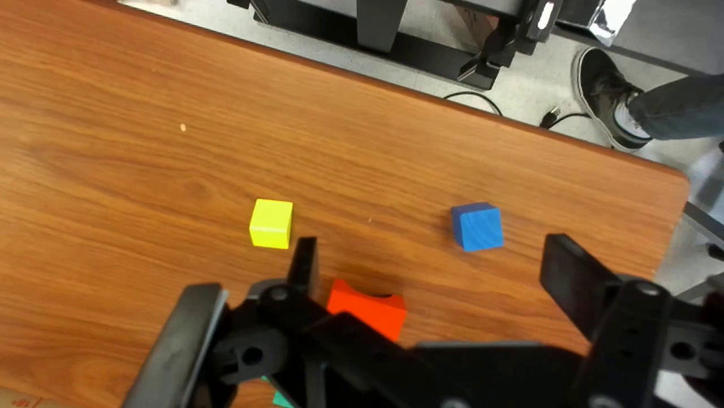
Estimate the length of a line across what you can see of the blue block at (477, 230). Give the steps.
Actual span ≈ 3.5 cm
Endpoints: (474, 203), (480, 249)
Span in the image = √((480 - 474)² + (249 - 203)²) = 46 px
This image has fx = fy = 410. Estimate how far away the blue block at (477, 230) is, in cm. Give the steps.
Distance = focal length · actual span / span in the image = 410 · 3.5 / 46 = 31.2 cm
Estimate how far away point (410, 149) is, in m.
0.330
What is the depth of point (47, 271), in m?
0.351
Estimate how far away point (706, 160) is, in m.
1.103
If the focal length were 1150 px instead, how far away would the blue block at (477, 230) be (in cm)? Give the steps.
Distance = focal length · actual span / span in the image = 1150 · 3.5 / 46 = 87.5 cm
